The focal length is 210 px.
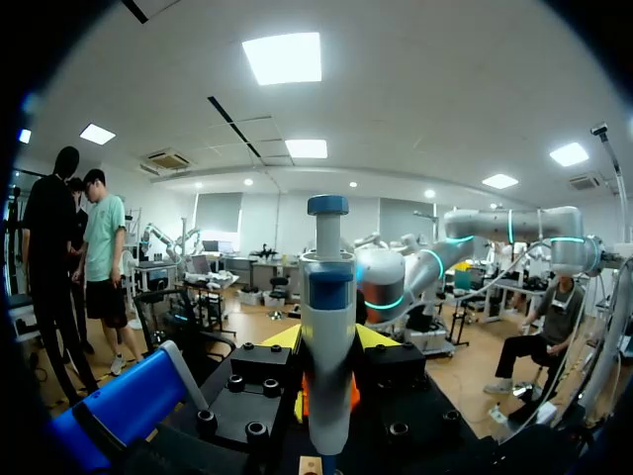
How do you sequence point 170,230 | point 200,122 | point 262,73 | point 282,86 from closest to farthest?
point 262,73, point 282,86, point 200,122, point 170,230

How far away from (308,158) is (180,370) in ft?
11.854

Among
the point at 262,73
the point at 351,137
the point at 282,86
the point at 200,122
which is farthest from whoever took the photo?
the point at 351,137

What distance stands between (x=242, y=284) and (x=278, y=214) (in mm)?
2019

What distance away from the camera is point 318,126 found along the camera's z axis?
231.1cm

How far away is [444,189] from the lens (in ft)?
13.041

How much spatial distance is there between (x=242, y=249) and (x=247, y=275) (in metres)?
0.695

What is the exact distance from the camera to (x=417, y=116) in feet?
6.073

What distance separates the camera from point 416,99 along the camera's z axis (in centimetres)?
156.1

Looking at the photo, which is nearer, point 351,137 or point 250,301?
point 351,137

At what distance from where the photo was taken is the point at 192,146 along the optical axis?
2518 mm

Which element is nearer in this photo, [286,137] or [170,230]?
[286,137]

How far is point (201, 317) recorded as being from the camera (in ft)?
5.445

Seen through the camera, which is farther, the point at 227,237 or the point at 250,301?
the point at 227,237

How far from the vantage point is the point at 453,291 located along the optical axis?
2.126 m

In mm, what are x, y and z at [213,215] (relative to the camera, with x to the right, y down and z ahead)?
(-3191, -914, 5263)

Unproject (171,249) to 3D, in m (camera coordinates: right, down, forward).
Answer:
(-1.931, 0.027, 2.103)

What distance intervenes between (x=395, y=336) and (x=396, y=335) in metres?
0.020

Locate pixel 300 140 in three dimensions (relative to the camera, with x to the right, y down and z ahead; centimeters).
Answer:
(-37.1, -151.9, 267.5)

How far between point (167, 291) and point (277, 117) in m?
2.132

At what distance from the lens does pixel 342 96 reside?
169.7 cm

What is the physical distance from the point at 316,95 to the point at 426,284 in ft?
6.704

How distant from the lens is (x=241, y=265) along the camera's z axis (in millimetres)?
5121
